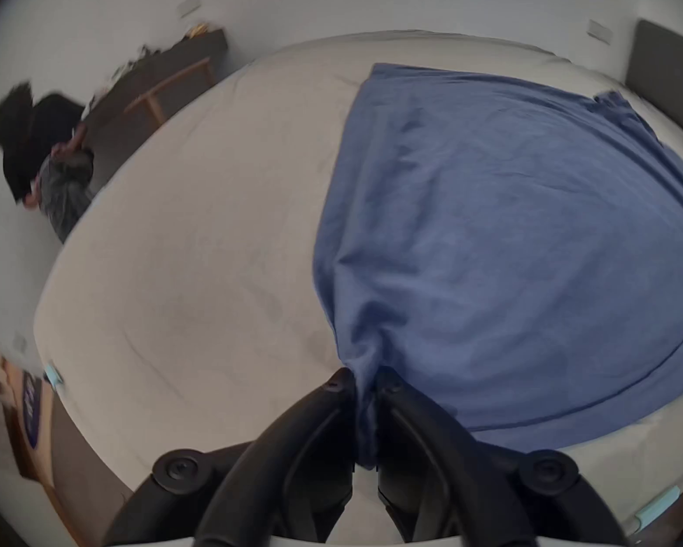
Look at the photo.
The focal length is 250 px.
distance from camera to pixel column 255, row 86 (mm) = 449
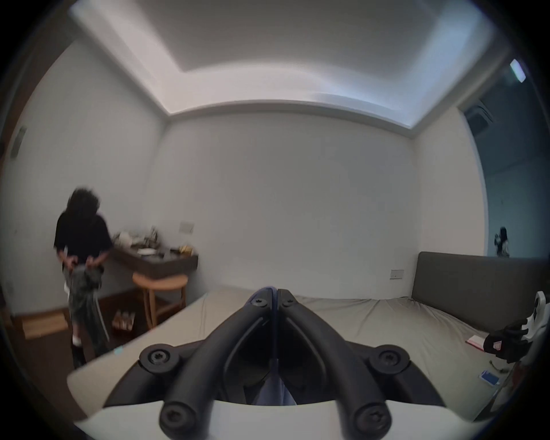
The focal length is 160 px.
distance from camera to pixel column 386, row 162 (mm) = 1400
